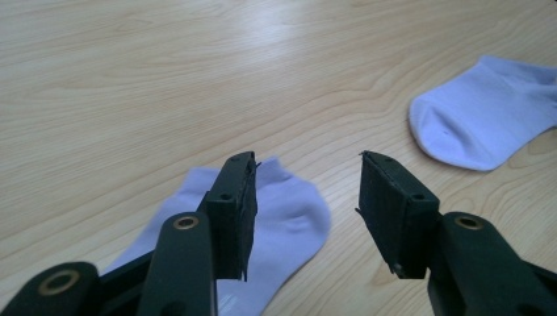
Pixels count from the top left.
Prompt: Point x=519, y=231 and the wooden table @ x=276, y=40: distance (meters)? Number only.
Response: 0.245

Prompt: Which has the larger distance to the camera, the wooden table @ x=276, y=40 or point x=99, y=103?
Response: wooden table @ x=276, y=40

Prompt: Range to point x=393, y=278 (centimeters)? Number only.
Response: 17.0

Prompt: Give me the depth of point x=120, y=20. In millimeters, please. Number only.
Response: 260

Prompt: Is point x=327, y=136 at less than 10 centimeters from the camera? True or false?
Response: false

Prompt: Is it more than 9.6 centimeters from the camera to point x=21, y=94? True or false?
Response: true

